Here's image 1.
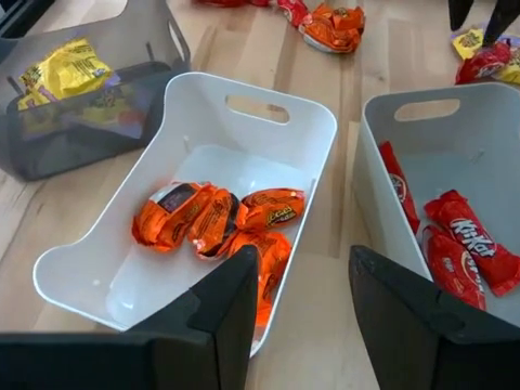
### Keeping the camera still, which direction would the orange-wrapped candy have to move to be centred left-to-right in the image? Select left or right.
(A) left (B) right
(B)

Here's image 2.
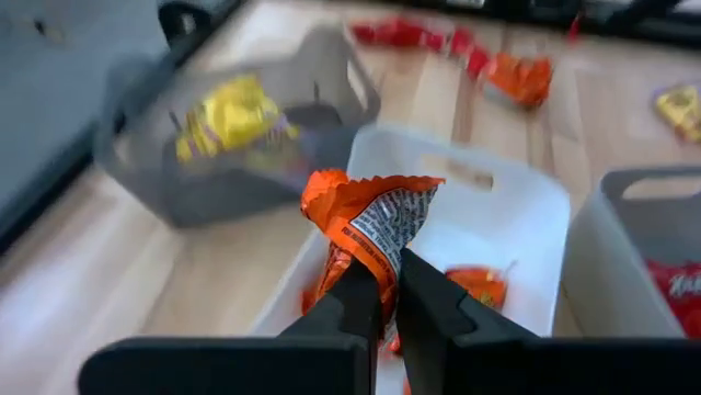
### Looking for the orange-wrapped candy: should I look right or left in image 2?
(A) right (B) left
(A)

